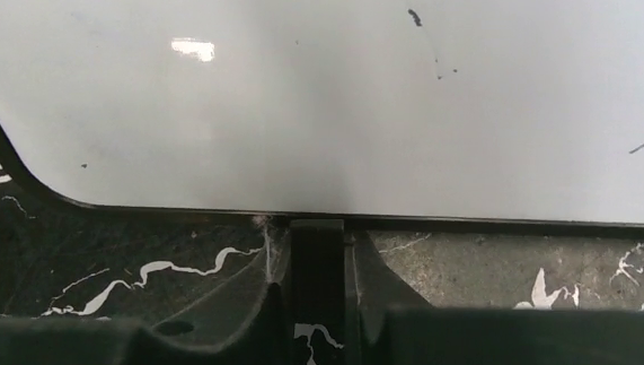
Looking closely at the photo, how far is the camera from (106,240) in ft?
0.517

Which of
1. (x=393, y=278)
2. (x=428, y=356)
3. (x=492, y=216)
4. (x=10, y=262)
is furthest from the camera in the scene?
(x=10, y=262)

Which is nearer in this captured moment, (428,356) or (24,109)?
(428,356)

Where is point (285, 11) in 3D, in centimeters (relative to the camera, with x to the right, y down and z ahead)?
(-0.6, -3.0, 8.7)

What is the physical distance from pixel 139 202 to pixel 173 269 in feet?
0.103

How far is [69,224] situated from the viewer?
15.9cm

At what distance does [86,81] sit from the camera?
10.3cm

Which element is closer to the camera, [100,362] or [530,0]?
[100,362]

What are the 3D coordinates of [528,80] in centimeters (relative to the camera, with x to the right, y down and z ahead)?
(3.9, -1.9, 9.1)

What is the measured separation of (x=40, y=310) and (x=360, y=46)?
0.131 m

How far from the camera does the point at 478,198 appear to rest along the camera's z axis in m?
0.119

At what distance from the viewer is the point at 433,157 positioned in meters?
0.109

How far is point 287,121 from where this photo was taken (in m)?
0.105

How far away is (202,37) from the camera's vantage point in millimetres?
92

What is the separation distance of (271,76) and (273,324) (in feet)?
0.154

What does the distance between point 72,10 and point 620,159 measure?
116 millimetres

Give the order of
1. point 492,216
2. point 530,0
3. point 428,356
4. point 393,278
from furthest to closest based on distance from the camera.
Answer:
1. point 492,216
2. point 393,278
3. point 530,0
4. point 428,356

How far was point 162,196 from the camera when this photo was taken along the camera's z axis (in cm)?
12.8

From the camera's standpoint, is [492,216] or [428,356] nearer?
[428,356]

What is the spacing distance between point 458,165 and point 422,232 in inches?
1.86

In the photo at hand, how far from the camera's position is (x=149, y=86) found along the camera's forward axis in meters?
0.102

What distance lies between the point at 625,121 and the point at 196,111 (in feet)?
0.292

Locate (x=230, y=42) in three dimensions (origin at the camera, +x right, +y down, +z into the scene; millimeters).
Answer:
(-17, -26, 92)
